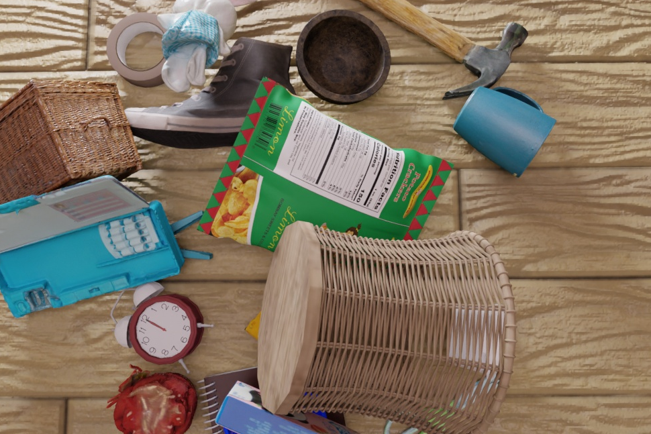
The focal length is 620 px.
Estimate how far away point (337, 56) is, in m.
0.766
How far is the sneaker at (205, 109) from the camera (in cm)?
77.8
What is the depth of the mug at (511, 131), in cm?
77.6
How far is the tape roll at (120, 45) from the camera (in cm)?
81.8
